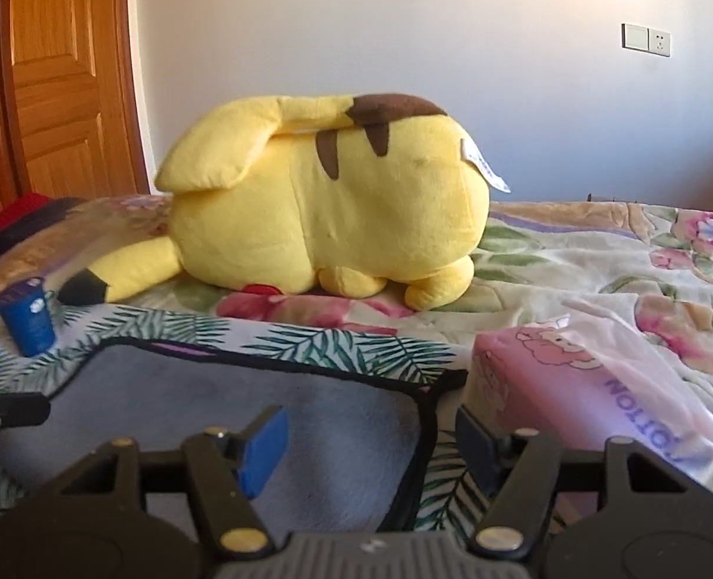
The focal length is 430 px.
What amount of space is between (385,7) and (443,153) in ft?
3.63

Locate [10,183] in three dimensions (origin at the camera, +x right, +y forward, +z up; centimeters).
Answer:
(-71.5, 66.7, 22.7)

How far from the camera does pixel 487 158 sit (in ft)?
4.35

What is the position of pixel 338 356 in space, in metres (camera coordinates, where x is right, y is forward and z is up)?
(-0.014, 0.341, -0.053)

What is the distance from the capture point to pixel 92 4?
1.18 metres

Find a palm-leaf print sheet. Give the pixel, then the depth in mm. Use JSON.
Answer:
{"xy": [349, 349], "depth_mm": 347}

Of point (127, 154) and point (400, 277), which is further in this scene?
point (127, 154)

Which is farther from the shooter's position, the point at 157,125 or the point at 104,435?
the point at 157,125

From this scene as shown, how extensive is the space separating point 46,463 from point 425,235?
0.37 metres

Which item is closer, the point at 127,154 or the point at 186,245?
the point at 186,245

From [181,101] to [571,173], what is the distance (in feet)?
4.87

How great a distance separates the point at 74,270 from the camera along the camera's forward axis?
1.826 ft

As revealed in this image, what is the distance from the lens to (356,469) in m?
0.23

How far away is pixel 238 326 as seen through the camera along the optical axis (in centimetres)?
38.7

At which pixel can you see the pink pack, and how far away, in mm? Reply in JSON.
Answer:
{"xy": [560, 390], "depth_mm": 202}

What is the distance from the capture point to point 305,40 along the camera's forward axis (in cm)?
130.8

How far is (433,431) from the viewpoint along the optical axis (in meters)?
0.25

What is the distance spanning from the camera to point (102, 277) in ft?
1.46

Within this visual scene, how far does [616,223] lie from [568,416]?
20.25 inches
